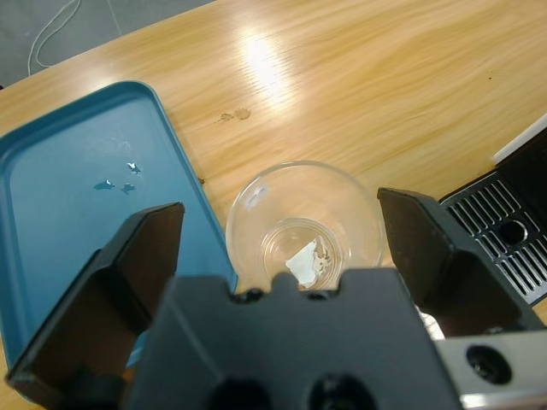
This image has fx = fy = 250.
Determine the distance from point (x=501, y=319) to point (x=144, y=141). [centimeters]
About 26 cm
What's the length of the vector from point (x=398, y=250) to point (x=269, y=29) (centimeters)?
About 28 cm
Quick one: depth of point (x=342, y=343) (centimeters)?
About 4 cm
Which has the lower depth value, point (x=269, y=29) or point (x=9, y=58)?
Point (x=269, y=29)
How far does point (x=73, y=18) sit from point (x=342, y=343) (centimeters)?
About 222 cm
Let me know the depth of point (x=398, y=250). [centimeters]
About 10 cm
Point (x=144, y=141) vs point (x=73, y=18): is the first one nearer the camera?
Yes
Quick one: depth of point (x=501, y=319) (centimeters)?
About 6 cm
